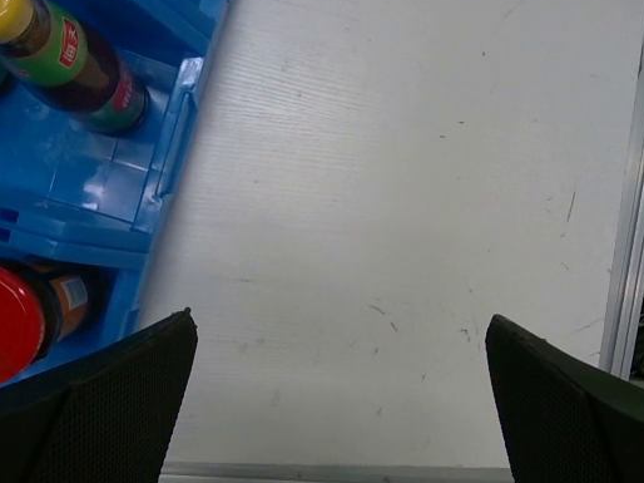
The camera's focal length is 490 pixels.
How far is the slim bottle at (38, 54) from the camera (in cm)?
24.2
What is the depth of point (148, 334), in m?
0.123
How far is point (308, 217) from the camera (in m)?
0.414
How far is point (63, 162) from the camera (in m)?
0.369
